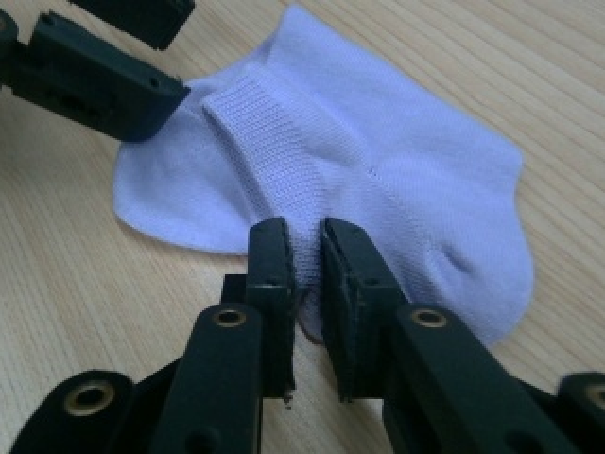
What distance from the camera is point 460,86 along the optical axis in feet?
0.488

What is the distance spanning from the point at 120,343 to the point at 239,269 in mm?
38

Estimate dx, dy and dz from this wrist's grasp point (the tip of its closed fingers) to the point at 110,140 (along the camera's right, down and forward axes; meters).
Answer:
(-0.067, -0.039, 0.026)

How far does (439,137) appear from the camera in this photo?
0.102m

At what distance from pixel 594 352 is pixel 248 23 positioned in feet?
0.526

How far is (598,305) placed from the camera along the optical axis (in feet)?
0.361

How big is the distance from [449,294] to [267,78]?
0.062m

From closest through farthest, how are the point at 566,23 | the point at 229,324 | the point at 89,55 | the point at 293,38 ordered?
1. the point at 229,324
2. the point at 89,55
3. the point at 293,38
4. the point at 566,23

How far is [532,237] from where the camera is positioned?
12.0cm

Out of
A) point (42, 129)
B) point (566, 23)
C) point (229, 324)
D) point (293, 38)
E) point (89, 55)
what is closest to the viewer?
point (229, 324)

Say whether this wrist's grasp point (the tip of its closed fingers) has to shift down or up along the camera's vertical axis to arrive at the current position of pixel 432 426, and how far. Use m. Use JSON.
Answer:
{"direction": "down", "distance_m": 0.018}

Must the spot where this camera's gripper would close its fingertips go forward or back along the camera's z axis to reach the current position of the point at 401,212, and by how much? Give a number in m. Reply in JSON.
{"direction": "back", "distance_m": 0.020}

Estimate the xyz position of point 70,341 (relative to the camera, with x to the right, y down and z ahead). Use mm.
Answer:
(-62, 31, 105)

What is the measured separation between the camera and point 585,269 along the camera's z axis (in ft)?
0.378

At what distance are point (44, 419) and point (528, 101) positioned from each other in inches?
6.27

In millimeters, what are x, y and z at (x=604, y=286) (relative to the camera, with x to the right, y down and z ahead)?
(78, 15, 113)

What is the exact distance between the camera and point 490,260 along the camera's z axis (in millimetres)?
86

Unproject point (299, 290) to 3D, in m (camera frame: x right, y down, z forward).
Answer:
(-0.001, 0.014, 0.090)

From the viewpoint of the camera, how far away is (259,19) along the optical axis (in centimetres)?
16.9

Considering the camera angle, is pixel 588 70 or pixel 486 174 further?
pixel 588 70

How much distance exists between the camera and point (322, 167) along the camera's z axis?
0.099m

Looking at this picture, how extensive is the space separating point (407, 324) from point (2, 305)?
11.1 cm

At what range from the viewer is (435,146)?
0.102 metres

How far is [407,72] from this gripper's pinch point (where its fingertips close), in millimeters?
85

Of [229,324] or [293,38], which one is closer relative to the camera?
[229,324]

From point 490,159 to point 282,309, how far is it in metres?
0.063

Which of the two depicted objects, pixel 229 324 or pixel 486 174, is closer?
pixel 229 324
